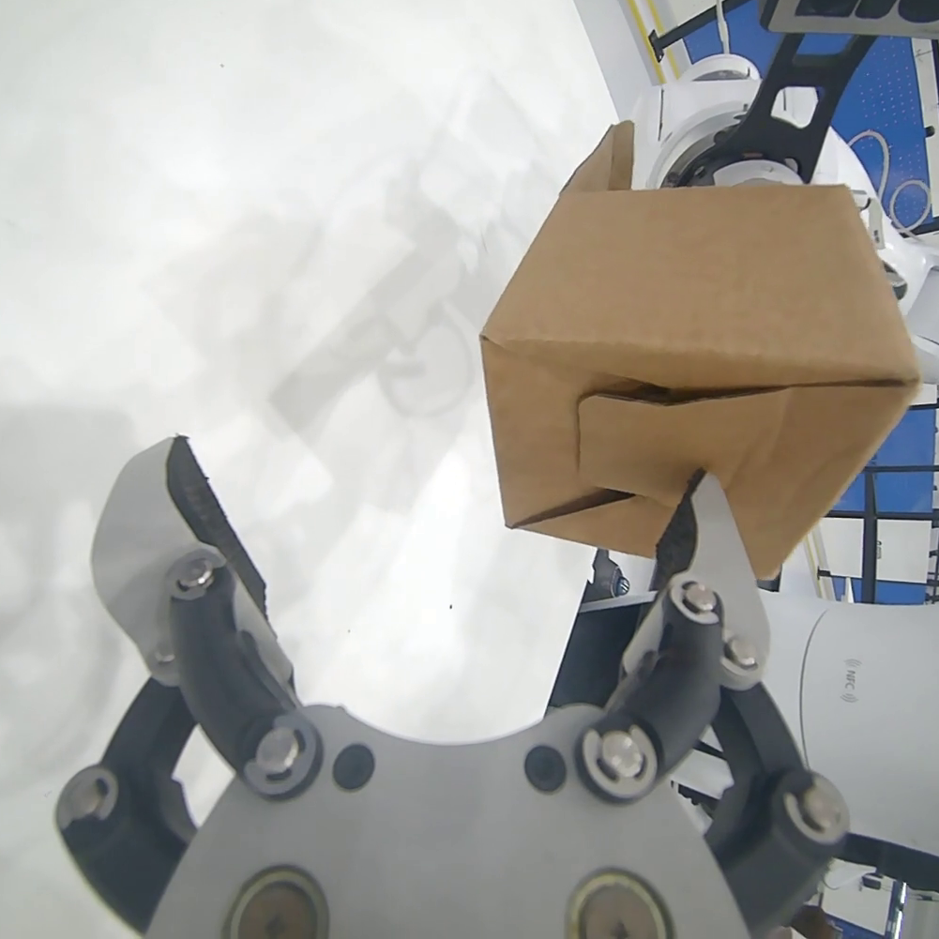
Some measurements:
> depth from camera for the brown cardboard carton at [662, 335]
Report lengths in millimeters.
88 mm
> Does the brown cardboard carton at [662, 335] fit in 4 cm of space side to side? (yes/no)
no
